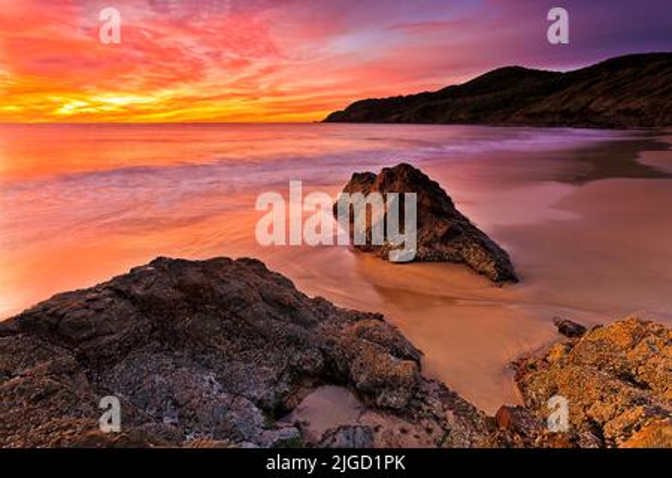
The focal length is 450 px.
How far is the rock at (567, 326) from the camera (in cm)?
444.9
